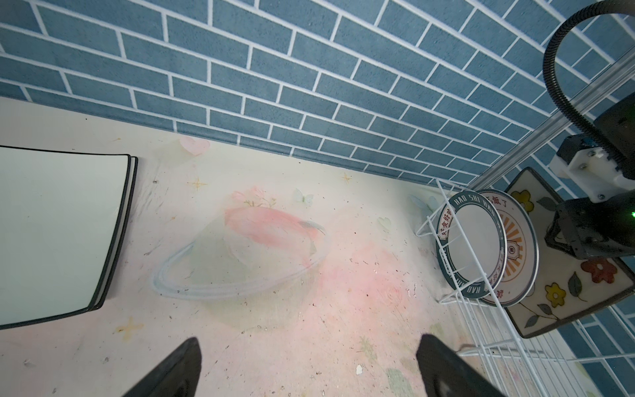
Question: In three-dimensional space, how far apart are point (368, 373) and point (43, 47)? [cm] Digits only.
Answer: 64

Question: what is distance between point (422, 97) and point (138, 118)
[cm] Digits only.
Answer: 58

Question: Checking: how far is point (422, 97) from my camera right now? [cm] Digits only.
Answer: 48

